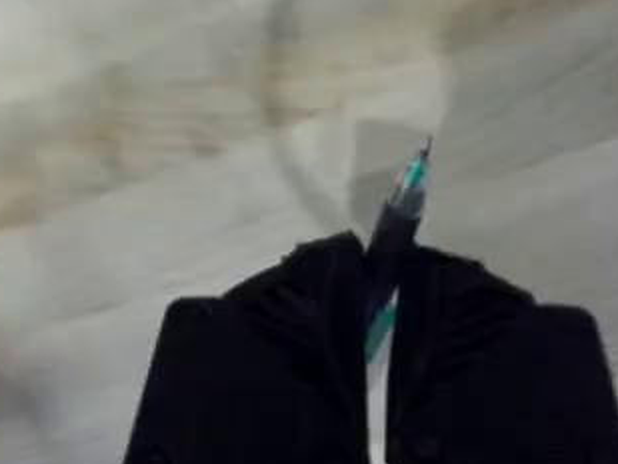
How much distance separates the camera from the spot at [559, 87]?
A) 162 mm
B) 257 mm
B
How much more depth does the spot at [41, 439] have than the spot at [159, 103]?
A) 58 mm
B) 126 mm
A
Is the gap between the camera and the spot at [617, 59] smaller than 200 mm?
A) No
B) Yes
A
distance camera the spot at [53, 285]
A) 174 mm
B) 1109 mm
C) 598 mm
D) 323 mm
D
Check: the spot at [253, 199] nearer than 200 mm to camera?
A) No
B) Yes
A
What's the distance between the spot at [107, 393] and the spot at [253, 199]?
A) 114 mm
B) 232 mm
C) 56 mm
A
